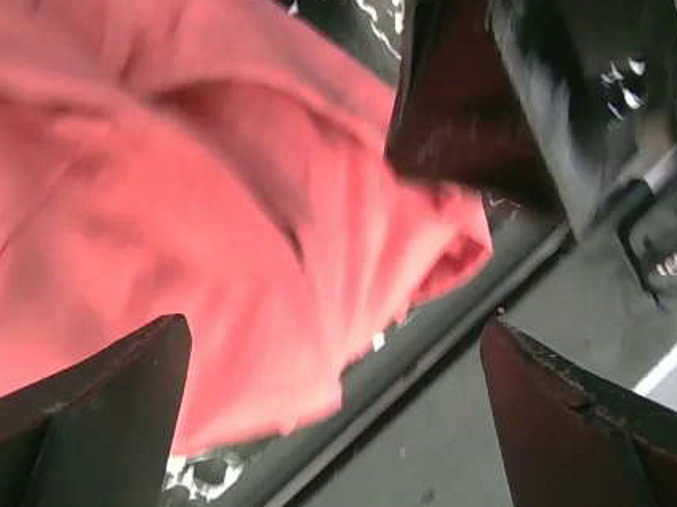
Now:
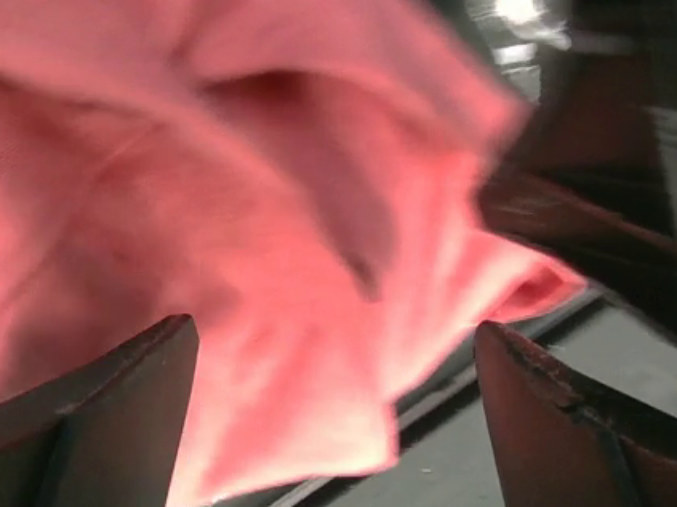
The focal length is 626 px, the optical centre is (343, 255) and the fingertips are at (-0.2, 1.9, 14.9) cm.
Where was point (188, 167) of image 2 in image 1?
[142, 154]
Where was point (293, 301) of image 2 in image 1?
[241, 261]
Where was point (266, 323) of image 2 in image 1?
[218, 287]
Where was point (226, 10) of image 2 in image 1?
[160, 39]
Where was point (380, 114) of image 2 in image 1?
[296, 113]
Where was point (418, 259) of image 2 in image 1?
[347, 227]
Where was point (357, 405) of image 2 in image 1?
[304, 356]
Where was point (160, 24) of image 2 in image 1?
[109, 53]
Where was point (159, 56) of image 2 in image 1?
[111, 76]
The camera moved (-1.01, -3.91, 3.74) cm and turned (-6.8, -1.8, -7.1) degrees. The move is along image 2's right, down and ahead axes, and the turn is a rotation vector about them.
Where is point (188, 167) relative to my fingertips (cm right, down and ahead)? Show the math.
Same point in image 1: (142, 154)
Lens distortion: small
Without the rotation = (142, 154) rotated by (6.8, 1.8, 7.1) degrees = (177, 54)
Disparity in y = 54 − 167 = -113 px
Pixels from centre = 54 − 255 = -201 px
Depth = (focal length × move down − pixels from centre × move ahead) / disparity = (626 × (-3.91) − (-201) × 3.74) / (-113) = (-2447.66 − (-751.74)) / (-113) = -1695.92 / (-113) = 15.0 cm
Right of the camera = (x − centre x) × depth / focal length = (188 − 343) × 15.0 / 626 = -3.7 cm
Down from the camera = (y − centre y) × depth / focal length = (167 − 255) × 15.0 / 626 = -2.1 cm
Offset = (right, down, depth) − fingertips = (-3.7, -2.1, 15.0) − (-0.2, 1.9, 14.9) = (-3.5, -4.0, 0.1) cm
Would closing now pinch that exact spot? no
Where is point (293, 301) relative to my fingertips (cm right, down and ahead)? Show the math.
Same point in image 1: (241, 261)
Lens distortion: small
Without the rotation = (241, 261) rotated by (6.8, 1.8, 7.1) degrees = (265, 175)
Disparity in y = 175 − 301 = -126 px
Pixels from centre = 175 − 255 = -80 px
Depth = (focal length × move down − pixels from centre × move ahead) / disparity = (626 × (-3.91) − (-80) × 3.74) / (-126) = (-2447.66 − (-299.2)) / (-126) = -2148.46 / (-126) = 17.1 cm
Right of the camera = (x − centre x) × depth / focal length = (293 − 343) × 17.1 / 626 = -1.4 cm
Down from the camera = (y − centre y) × depth / focal length = (301 − 255) × 17.1 / 626 = 1.3 cm
Offset = (right, down, depth) − fingertips = (-1.4, 1.3, 17.1) − (-0.2, 1.9, 14.9) = (-1.2, -0.6, 2.2) cm
Would closing now pinch that exact spot? no
